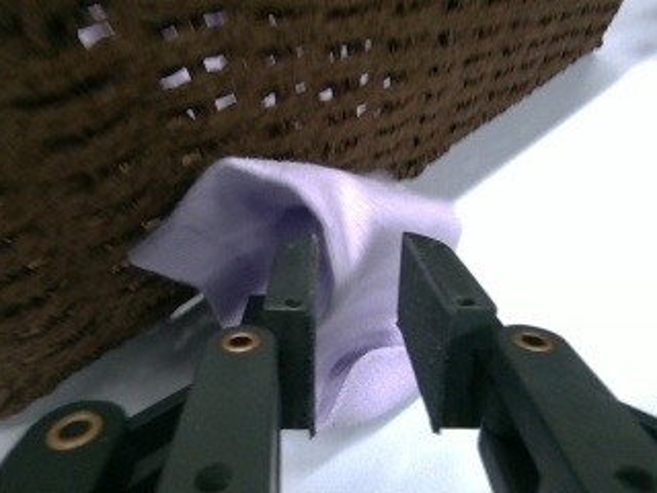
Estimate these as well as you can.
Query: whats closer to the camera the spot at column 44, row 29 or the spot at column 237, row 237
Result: The spot at column 44, row 29.
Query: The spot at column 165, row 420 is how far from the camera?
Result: 2.6 inches.
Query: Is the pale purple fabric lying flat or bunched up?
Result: It is bunched up and creased.
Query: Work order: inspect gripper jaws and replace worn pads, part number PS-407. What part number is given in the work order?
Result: The part number is PS-407.
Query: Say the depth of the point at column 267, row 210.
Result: 4.1 inches.
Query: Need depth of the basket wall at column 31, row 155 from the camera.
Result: 3.5 inches.
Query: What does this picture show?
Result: A pale purple piece of fabric sits between the two dark jaws of a gripper, next to a brown woven surface and above a white one.
